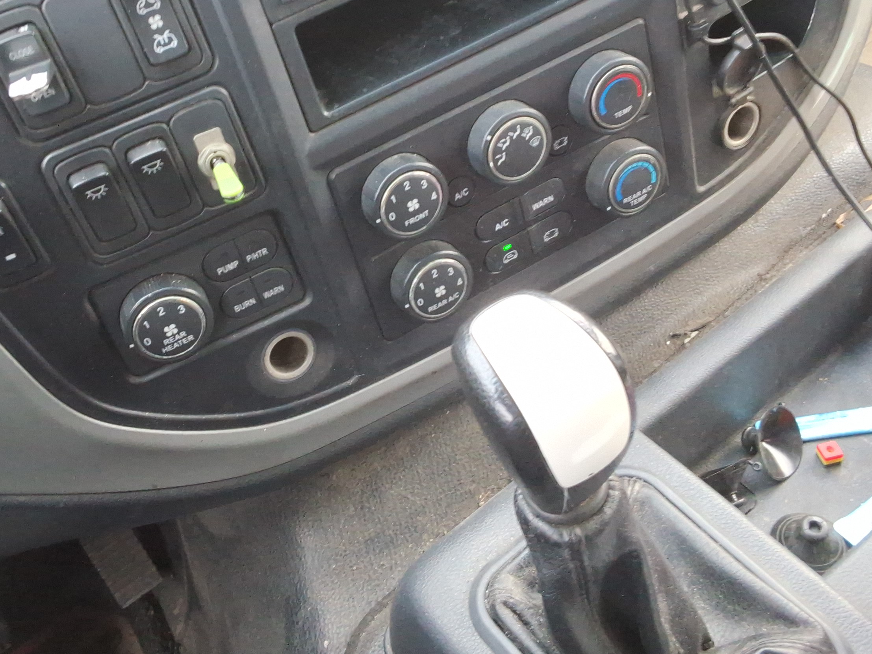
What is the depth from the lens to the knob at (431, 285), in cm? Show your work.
Edge pixels: (390, 280), (472, 280)
Actual span across the line of sight ≈ 4.2 cm
Span in pixels = 472 - 390 = 82 px
Focal length ≈ 1040 px
Distance from the camera = focal length × actual span / span in pixels = 1040 × 4.2 / 82 = 53.3 cm
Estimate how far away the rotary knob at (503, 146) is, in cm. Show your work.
Edge pixels: (507, 100), (507, 183)
Actual span across the line of sight ≈ 4.1 cm
Span in pixels = 183 - 100 = 83 px
Distance from the camera = focal length × actual span / span in pixels = 1040 × 4.1 / 83 = 51.4 cm
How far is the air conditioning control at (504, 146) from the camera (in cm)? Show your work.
Edge pixels: (510, 99), (510, 183)
Actual span across the line of sight ≈ 4.1 cm
Span in pixels = 183 - 99 = 84 px
Distance from the camera = focal length × actual span / span in pixels = 1040 × 4.1 / 84 = 50.8 cm
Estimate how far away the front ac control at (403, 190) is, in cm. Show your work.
Edge pixels: (361, 195), (447, 195)
Actual span across the line of sight ≈ 4.2 cm
Span in pixels = 447 - 361 = 86 px
Distance from the camera = focal length × actual span / span in pixels = 1040 × 4.2 / 86 = 50.8 cm
